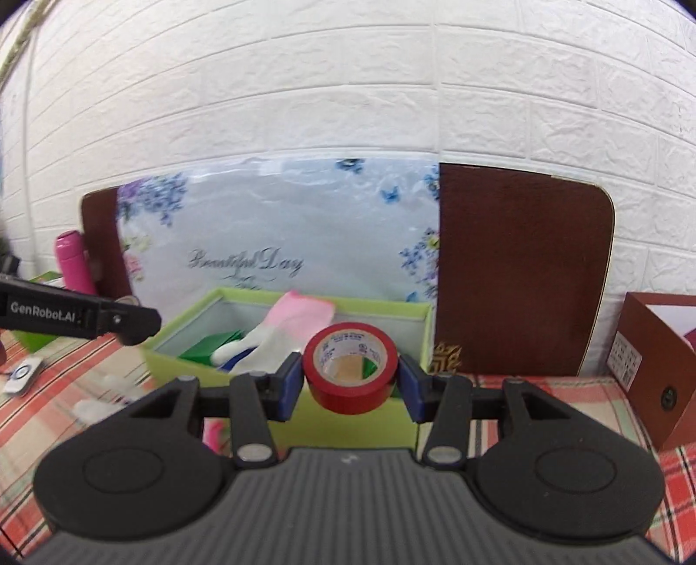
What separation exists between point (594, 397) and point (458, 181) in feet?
0.979

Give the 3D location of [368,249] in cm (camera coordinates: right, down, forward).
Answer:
(2.2, -3.5, 35.2)

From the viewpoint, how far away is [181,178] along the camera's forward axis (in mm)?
382

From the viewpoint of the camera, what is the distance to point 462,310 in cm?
35.2

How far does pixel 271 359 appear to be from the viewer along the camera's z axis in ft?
1.055

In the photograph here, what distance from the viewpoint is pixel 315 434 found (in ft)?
0.814

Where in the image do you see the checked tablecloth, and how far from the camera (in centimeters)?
(565, 391), 30.2 centimeters

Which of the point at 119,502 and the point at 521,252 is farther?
the point at 521,252

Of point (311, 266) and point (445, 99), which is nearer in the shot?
point (445, 99)

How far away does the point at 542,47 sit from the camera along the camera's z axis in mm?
243

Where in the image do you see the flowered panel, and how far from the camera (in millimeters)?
(278,243), 376 millimeters

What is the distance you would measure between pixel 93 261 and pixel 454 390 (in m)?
0.686

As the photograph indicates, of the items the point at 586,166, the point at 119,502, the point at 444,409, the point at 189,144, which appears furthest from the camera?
the point at 189,144

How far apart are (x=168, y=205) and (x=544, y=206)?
0.473m

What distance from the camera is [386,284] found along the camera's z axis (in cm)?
36.1

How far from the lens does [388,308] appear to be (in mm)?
361

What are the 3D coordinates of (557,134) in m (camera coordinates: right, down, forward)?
(0.233, -0.164, 0.278)

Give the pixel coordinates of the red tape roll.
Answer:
[350,372]

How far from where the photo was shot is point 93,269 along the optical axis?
51.0 cm

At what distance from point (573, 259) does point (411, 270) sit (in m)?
0.190
